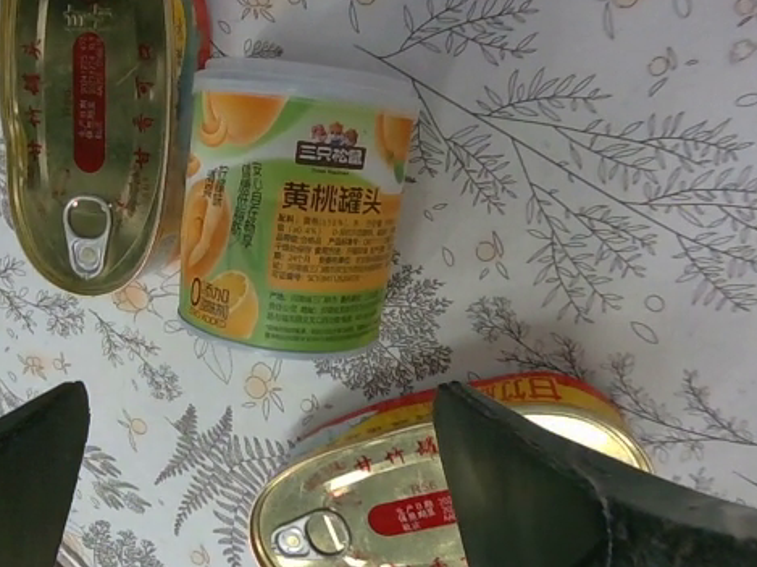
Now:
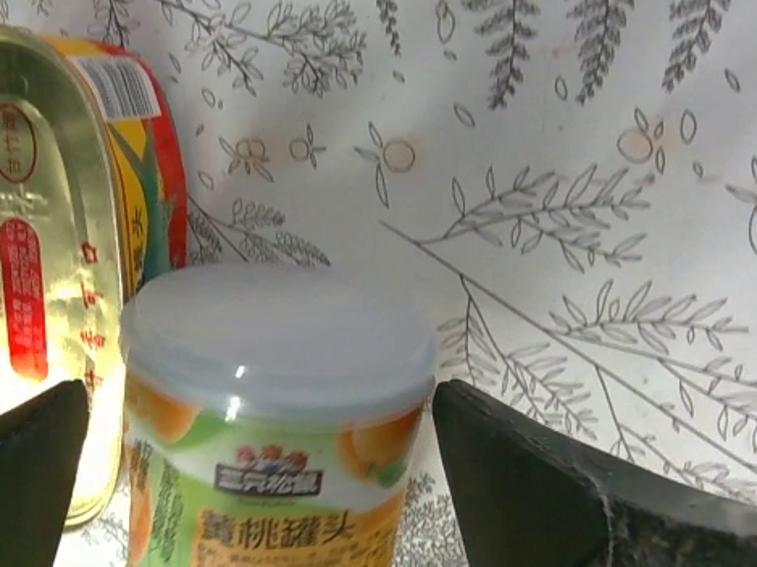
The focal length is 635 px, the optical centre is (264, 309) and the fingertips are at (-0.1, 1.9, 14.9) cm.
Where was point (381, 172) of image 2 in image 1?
[353, 6]
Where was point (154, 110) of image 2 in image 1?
out of view
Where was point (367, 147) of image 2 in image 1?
out of view
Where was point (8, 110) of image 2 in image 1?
out of view
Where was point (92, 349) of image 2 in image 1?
[141, 131]
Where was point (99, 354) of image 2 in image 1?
[146, 134]
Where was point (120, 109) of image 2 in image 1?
out of view
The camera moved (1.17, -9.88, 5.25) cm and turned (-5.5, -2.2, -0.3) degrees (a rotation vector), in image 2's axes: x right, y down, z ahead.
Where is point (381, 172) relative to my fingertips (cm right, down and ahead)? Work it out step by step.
Match in image 1: (353, 6)
Lens distortion: small
Without the rotation = (353, 6) rotated by (5.5, 2.2, 0.3) degrees = (385, -74)
Shift in y = -74 - 172 = -246 px
Pixels from centre = -74 - 309 = -383 px
Depth = (focal length * move down - pixels from centre * move ahead) / shift = (635 * (-9.88) - (-383) * 5.25) / (-246) = (-6273.8 - (-2010.75)) / (-246) = -4263.05 / (-246) = 17.3 cm
Right of the camera = (x - centre x) * depth / focal length = (381 - 264) * 17.3 / 635 = 3.2 cm
Down from the camera = (y - centre y) * depth / focal length = (172 - 309) * 17.3 / 635 = -3.7 cm
From the fingertips = (right, down, depth) - fingertips = (3.2, -3.7, 17.3) - (-0.1, 1.9, 14.9) = (3.3, -5.6, 2.4) cm
Between the fingers? no
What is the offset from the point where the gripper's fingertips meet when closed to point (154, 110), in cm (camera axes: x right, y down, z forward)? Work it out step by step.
Match in image 1: out of view, so can't triangulate
Depth by eye: about 17.6 cm
Right of the camera = (x - centre x) * depth / focal length = (154 - 264) * 17.6 / 635 = -3.0 cm
Down from the camera = (y - centre y) * depth / focal length = (110 - 309) * 17.6 / 635 = -5.5 cm
From the fingertips = (right, down, depth) - fingertips = (-3.0, -5.5, 17.6) - (-0.1, 1.9, 14.9) = (-2.9, -7.4, 2.7) cm
Between the fingers? no
